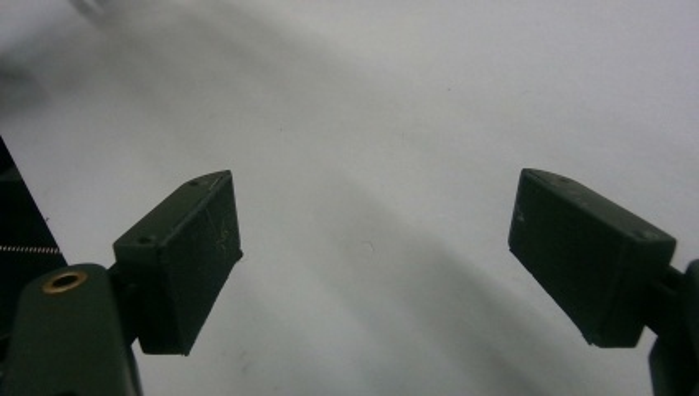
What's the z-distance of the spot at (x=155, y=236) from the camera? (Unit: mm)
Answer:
70 millimeters.
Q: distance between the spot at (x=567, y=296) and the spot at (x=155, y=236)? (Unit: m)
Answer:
0.086 meters.
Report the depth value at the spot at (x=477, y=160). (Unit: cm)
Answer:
15.3 centimeters.
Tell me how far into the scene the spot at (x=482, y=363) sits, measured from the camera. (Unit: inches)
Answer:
4.6 inches.
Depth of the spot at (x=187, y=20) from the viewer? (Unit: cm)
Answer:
26.5 centimeters.
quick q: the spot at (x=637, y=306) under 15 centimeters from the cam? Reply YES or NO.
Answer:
YES.
